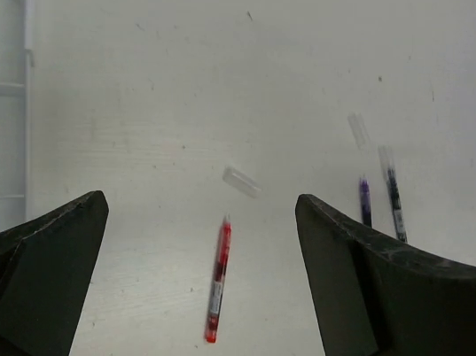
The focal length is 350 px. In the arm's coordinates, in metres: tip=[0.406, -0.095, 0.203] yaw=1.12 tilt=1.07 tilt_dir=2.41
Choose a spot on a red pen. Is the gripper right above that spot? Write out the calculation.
Red pen: at (223, 244)
Spot straight below the gripper: (115, 202)
Error right in the image ~ 0.106 m
Error up in the image ~ -0.041 m
Image right, in the arm's axes = (cos(yaw), sin(yaw)) = (cos(1.12), sin(1.12)) = (0.436, 0.900)
Image up, in the arm's axes = (-sin(yaw), cos(yaw)) = (-0.900, 0.436)
Move = error right * image right + error up * image up = 0.106 * (0.436, 0.900) + (-0.041) * (-0.900, 0.436) = (0.083, 0.078) m
New position = tip + move = (0.406, -0.095) + (0.083, 0.078) = (0.489, -0.017) m
Distance to move = sqrt(0.083**2 + 0.078**2) = 0.114 m
Lined up (within 0.02 m)? 0.114 >= 0.02, so no
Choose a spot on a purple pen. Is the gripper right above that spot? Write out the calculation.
Purple pen: at (363, 185)
Spot straight below the gripper: (115, 202)
Error right in the image ~ 0.302 m
Error up in the image ~ 0.023 m
Image right, in the arm's axes = (cos(yaw), sin(yaw)) = (cos(1.12), sin(1.12)) = (0.436, 0.900)
Image up, in the arm's axes = (-sin(yaw), cos(yaw)) = (-0.900, 0.436)
Move = error right * image right + error up * image up = 0.302 * (0.436, 0.900) + 0.023 * (-0.900, 0.436) = (0.111, 0.282) m
New position = tip + move = (0.406, -0.095) + (0.111, 0.282) = (0.517, 0.187) m
Distance to move = sqrt(0.111**2 + 0.282**2) = 0.303 m
Lined up (within 0.02 m)? 0.303 >= 0.02, so no
